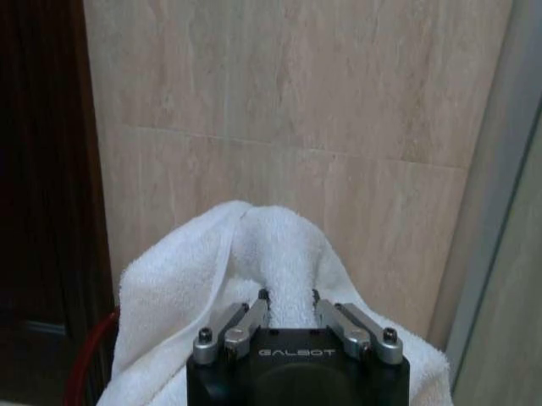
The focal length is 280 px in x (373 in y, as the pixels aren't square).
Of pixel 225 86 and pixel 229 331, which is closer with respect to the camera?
pixel 229 331

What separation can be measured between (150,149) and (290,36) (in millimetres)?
263

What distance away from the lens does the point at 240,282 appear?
0.698 feet

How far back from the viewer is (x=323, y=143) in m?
0.432

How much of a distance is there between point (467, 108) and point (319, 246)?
0.334 m

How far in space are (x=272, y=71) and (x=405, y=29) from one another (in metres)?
0.191

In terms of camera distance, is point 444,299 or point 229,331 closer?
point 229,331

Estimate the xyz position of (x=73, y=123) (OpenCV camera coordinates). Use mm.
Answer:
(-316, -94, 434)

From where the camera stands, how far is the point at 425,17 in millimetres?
375

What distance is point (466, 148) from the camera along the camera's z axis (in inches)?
16.40

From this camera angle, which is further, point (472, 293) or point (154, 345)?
point (472, 293)

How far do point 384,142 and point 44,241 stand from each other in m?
0.604

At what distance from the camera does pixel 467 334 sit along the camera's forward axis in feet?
1.530

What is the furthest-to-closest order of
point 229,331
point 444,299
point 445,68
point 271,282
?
point 444,299, point 445,68, point 271,282, point 229,331

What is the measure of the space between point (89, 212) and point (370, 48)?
500mm

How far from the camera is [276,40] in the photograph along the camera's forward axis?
1.311ft

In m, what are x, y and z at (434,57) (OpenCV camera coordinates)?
(0.229, -0.153, 0.387)

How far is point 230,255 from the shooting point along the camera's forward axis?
8.47 inches

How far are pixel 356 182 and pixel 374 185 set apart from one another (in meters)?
0.029

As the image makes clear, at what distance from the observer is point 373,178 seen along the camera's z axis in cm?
44.0

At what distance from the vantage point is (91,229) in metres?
0.483

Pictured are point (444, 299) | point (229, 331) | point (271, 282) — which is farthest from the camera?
point (444, 299)

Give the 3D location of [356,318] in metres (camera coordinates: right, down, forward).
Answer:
(0.046, 0.048, 0.149)
